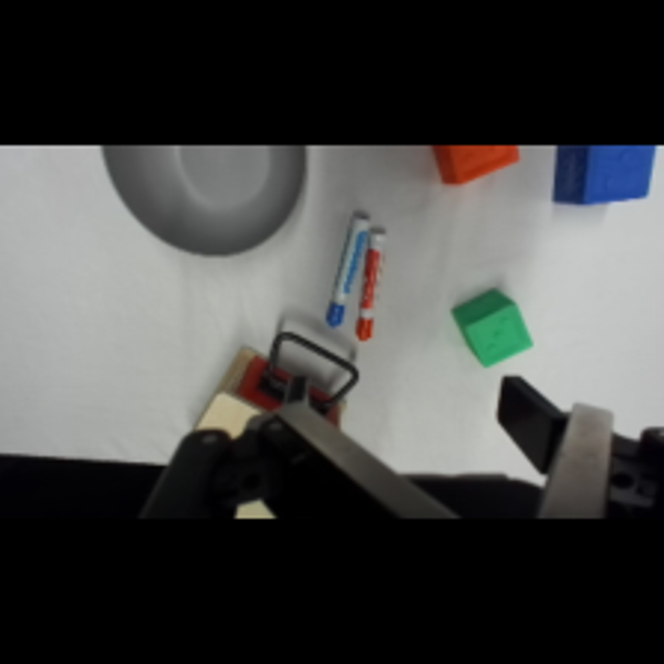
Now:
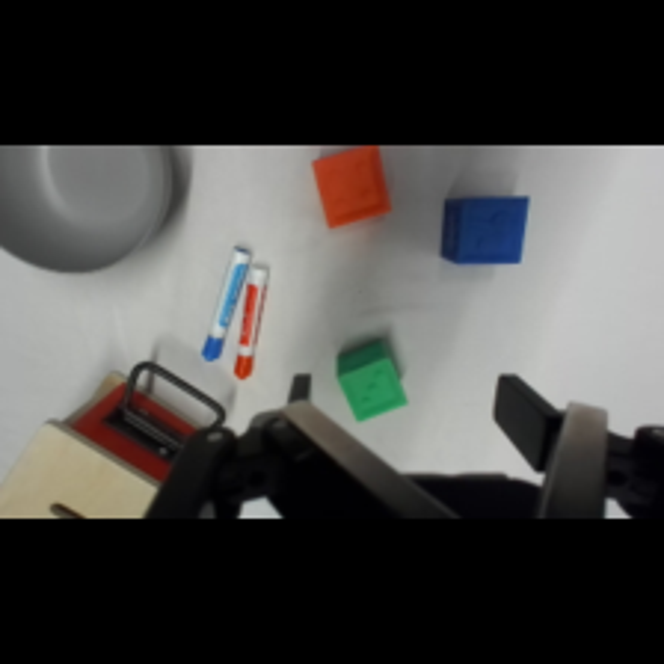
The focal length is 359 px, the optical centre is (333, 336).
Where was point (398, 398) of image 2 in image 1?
[523, 342]
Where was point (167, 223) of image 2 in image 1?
[290, 201]
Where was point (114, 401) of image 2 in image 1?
[258, 371]
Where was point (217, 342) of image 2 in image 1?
[340, 308]
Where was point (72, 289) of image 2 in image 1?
[205, 273]
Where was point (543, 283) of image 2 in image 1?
[656, 216]
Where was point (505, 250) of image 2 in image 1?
[632, 186]
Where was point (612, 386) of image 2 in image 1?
out of view
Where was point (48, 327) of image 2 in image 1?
[185, 311]
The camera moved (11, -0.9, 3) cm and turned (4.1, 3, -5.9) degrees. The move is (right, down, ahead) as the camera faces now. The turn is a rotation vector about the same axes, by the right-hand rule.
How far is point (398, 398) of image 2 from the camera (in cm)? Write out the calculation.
In image 1: (523, 342)
Lens distortion: small
Corrected for the turn = (523, 342) rotated by (-4.1, -3, 5.9) degrees = (498, 385)
Disparity in x = 498 − 398 = 100 px
Pixels from centre = 498 − 333 = 165 px
Depth = (focal length × move right − pixels from centre × move ahead) / disparity = (359 × 11 − 165 × 3) / 100 = (3949 − 495) / 100 = 3454 / 100 = 34.5 cm
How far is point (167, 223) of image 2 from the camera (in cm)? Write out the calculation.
In image 1: (290, 201)
Lens distortion: small
Corrected for the turn = (290, 201) rotated by (-4.1, -3, 5.9) degrees = (285, 224)
Disparity in x = 285 − 167 = 118 px
Pixels from centre = 285 − 333 = -48 px
Depth = (focal length × move right − pixels from centre × move ahead) / disparity = (359 × 11 − (-48) × 3) / 118 = (3949 − (-144)) / 118 = 4093 / 118 = 34.7 cm
